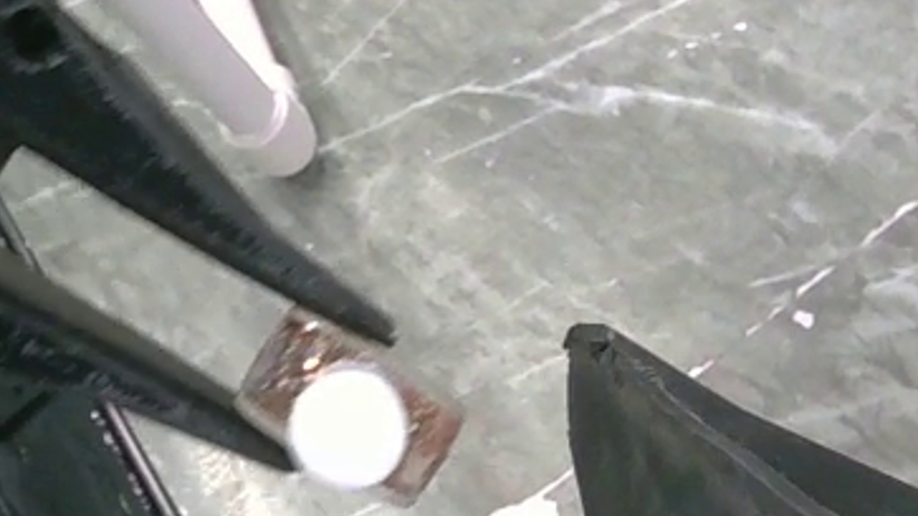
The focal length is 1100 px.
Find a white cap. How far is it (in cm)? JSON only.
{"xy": [350, 411], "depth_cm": 14.4}
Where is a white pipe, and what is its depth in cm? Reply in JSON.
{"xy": [211, 67], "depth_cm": 42.5}
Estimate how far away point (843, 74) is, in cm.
44.4
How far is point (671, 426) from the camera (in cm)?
10.5
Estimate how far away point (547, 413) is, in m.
0.443
